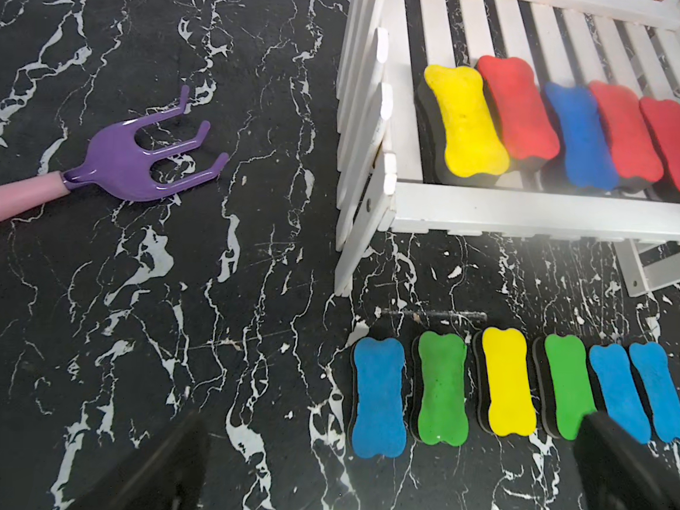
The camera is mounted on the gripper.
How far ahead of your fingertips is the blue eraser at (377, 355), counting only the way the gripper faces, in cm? 14.5 centimetres
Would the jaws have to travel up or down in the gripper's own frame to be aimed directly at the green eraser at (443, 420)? down
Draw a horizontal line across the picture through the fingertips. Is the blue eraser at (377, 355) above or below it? above
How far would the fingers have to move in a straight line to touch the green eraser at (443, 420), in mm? 200 millimetres
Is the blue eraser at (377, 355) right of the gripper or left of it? left
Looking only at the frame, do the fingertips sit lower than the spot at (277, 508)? no
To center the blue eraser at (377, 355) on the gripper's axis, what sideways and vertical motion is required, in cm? left: 1.2 centimetres / down: 12.4 centimetres
